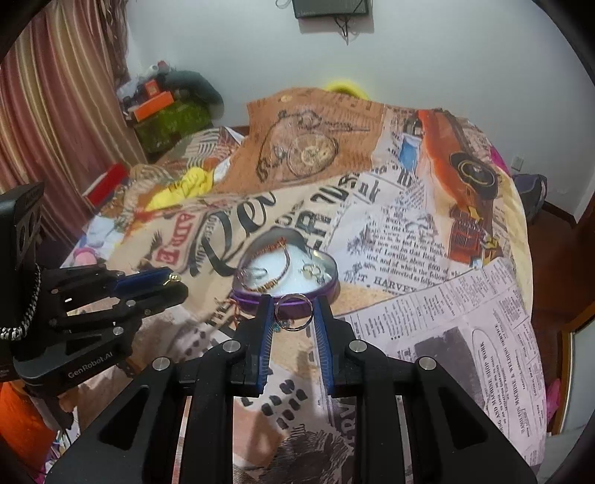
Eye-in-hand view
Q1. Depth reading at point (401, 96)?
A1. approximately 99.3 cm

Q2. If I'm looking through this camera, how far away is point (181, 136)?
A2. approximately 108.8 cm

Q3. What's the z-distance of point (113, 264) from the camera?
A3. approximately 33.7 cm

